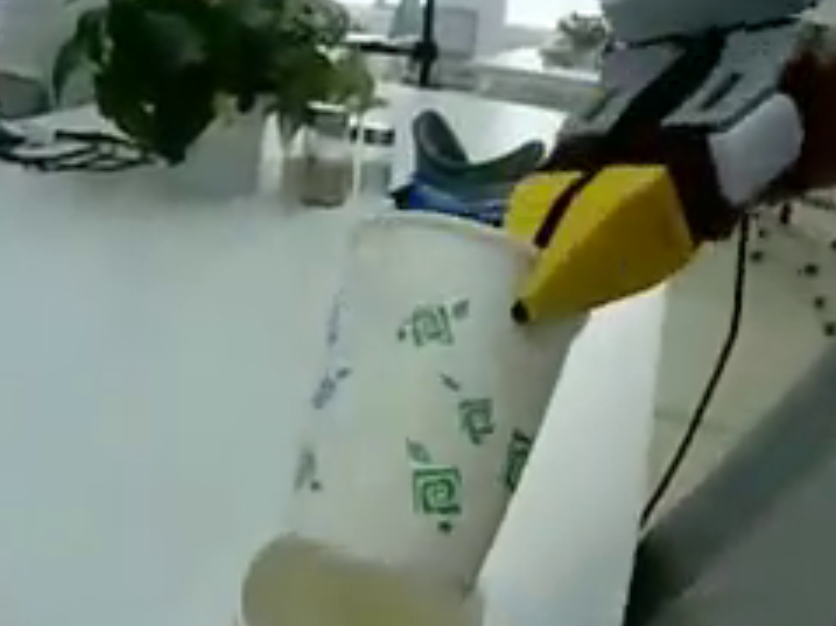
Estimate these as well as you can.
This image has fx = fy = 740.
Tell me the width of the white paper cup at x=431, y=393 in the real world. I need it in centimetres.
5.5
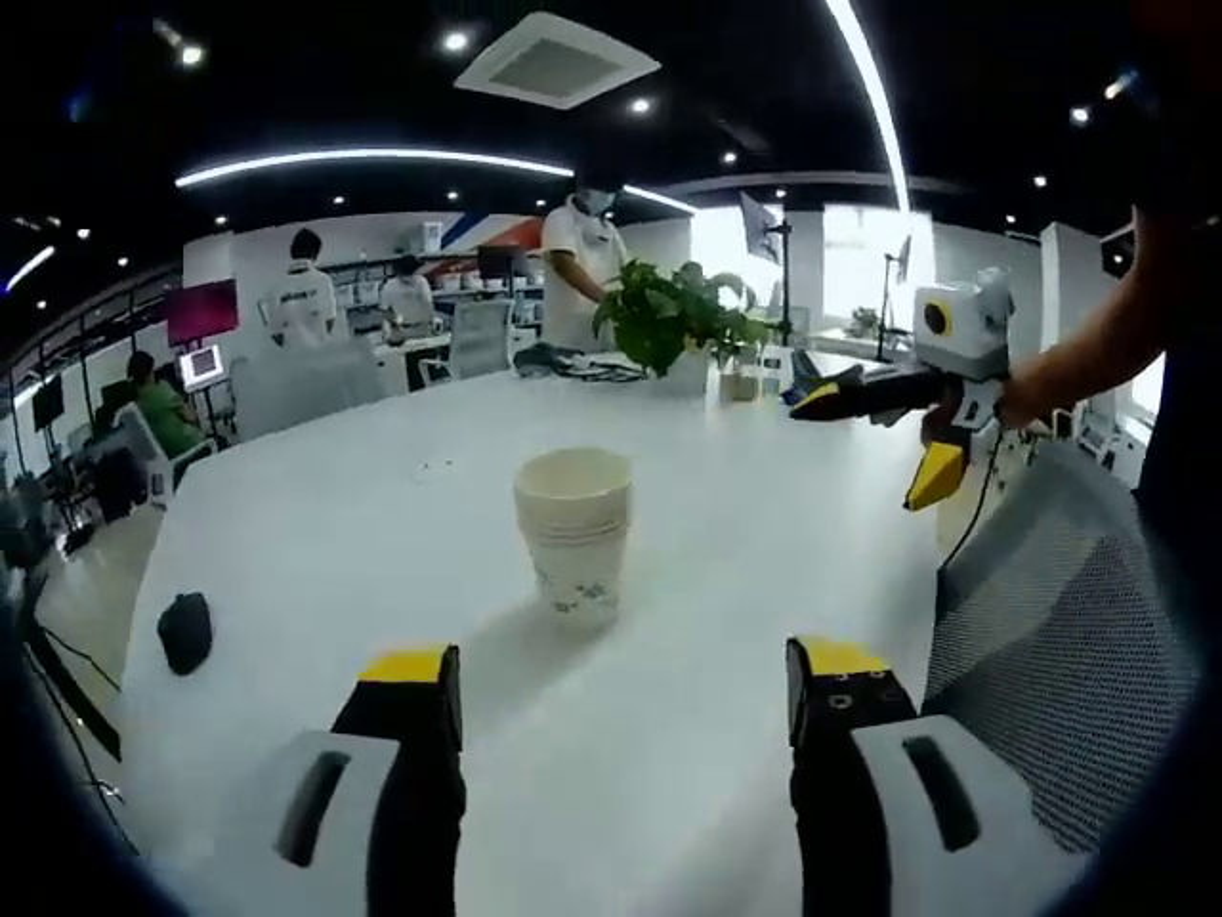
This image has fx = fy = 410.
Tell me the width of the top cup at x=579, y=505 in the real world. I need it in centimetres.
6.5
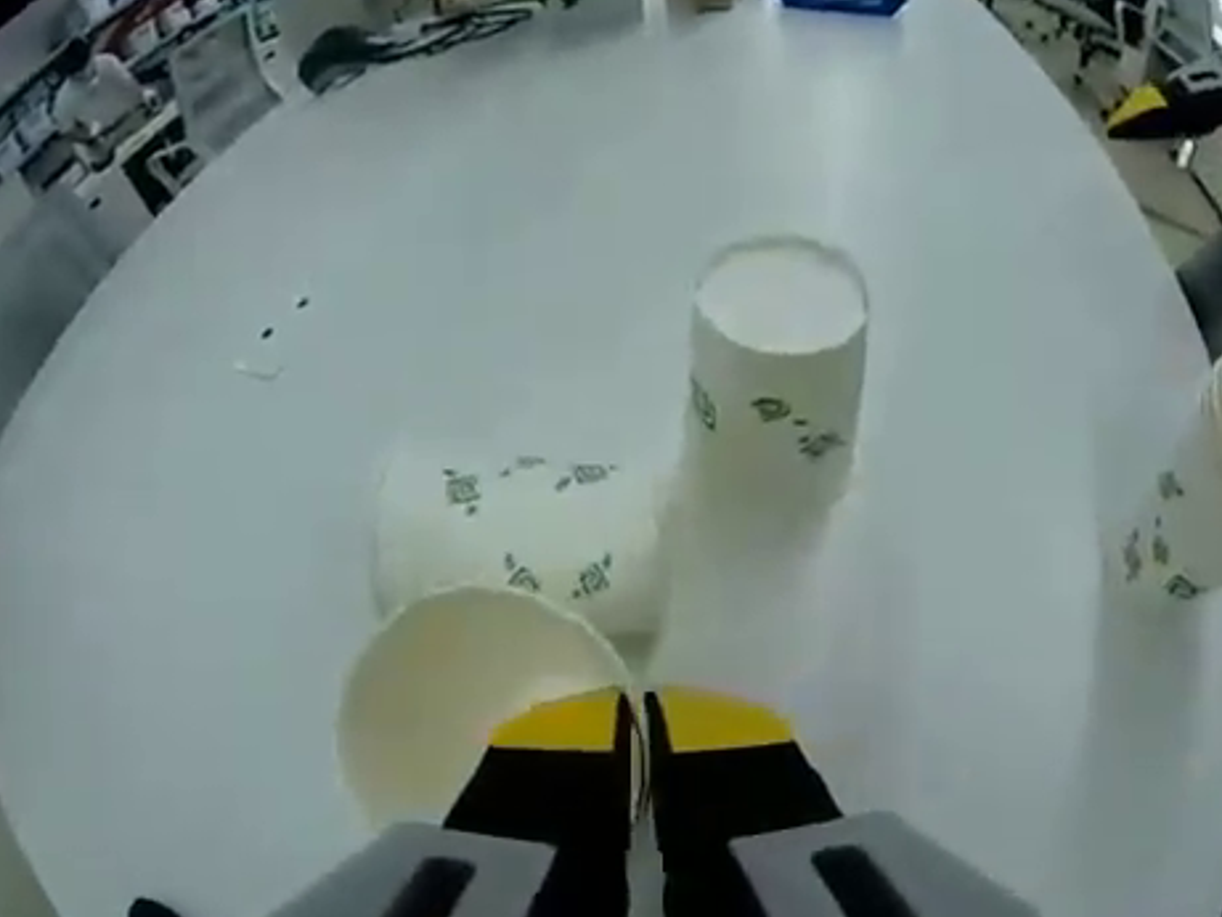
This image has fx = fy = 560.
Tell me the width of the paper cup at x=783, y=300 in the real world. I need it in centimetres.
5.2
